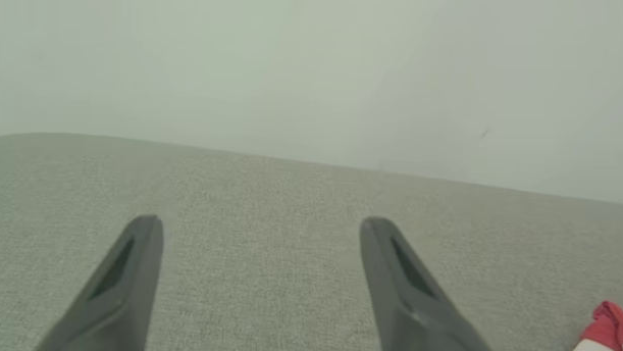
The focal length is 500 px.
(1) Give the depth of point x=457, y=215 relative to the camera. In inches, please.
Solution: approximately 16.6 in
(2) Need the closer of point x=496, y=336 and point x=538, y=17 to the camera.
Solution: point x=496, y=336
(3) Is point x=113, y=155 located more distant from the camera compared to point x=482, y=55? Yes or no?
Solution: no
(4) What's the camera's distance to point x=478, y=86? In inches, please.
Solution: approximately 26.1 in
(5) Looking at this photo, what's the depth of point x=127, y=17? In inches, please.
Solution: approximately 23.8 in
